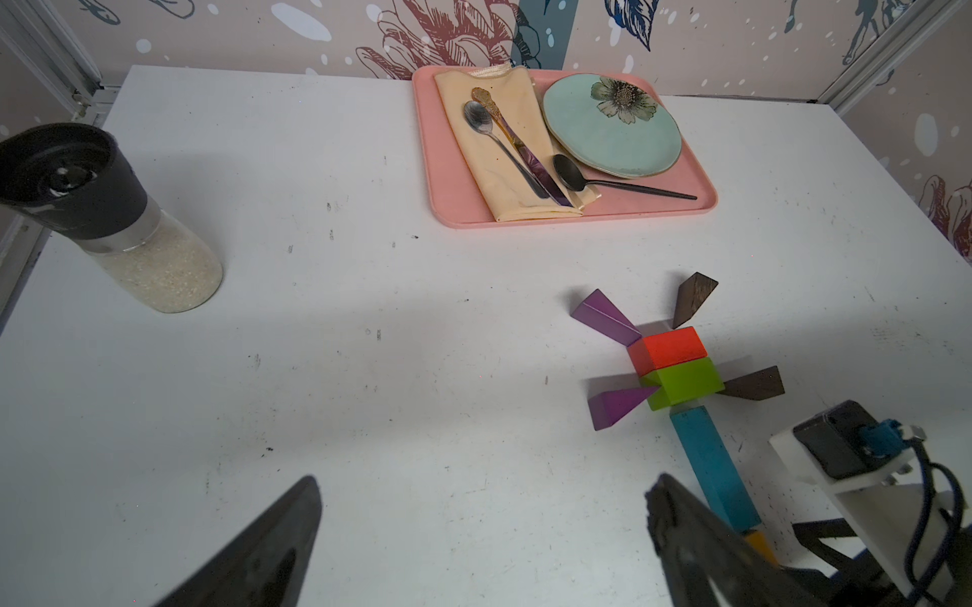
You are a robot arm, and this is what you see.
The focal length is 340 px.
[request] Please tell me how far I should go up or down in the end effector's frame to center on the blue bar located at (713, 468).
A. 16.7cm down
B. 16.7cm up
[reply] A. 16.7cm down
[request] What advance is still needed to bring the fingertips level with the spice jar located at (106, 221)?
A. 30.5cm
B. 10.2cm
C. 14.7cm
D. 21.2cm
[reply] C. 14.7cm
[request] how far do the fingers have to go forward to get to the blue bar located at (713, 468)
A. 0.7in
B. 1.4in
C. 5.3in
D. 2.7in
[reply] C. 5.3in
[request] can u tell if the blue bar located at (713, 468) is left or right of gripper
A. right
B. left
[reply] A. right
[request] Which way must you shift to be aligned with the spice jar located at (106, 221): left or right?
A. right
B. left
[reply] B. left
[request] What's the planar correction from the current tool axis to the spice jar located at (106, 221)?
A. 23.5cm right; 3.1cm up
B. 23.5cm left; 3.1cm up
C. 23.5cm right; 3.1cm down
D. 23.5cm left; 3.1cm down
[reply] B. 23.5cm left; 3.1cm up
